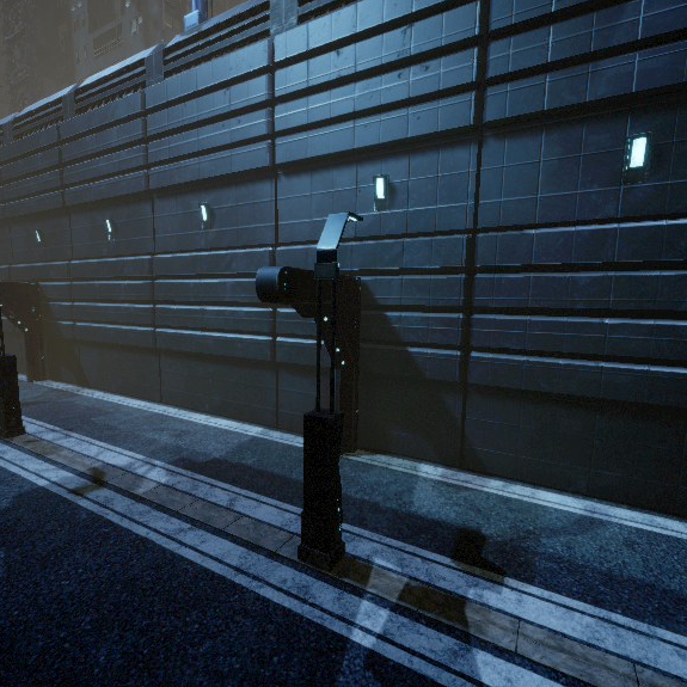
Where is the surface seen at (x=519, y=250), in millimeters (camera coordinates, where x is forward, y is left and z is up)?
(8637, -3931, 2073)

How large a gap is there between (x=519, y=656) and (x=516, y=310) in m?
6.50

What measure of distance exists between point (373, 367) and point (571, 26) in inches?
332

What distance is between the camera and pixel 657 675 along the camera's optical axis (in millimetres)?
4361

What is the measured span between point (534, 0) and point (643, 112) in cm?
327

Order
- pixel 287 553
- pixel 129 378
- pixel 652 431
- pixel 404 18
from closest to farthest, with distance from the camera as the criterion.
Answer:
pixel 287 553
pixel 652 431
pixel 404 18
pixel 129 378

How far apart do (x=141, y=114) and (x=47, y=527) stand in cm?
1425

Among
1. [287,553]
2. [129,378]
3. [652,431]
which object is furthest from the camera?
[129,378]

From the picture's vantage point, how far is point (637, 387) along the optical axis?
7.78 m

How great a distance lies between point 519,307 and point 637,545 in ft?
16.5

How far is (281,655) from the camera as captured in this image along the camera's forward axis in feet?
14.9

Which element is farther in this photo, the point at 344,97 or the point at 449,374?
the point at 344,97

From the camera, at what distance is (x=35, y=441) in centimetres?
1118

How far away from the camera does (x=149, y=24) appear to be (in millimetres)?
34153

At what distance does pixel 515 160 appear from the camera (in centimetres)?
873

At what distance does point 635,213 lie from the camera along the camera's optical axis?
7.77 metres

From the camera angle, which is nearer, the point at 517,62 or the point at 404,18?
the point at 517,62

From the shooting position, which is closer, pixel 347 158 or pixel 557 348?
pixel 557 348

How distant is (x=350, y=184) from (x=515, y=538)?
9.32 meters

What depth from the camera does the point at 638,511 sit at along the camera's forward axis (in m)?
7.98

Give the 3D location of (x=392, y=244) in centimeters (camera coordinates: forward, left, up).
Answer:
(1006, -128, 257)

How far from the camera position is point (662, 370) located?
757cm

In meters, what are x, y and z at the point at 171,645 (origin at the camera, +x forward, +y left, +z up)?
(4.63, 2.13, -3.75)
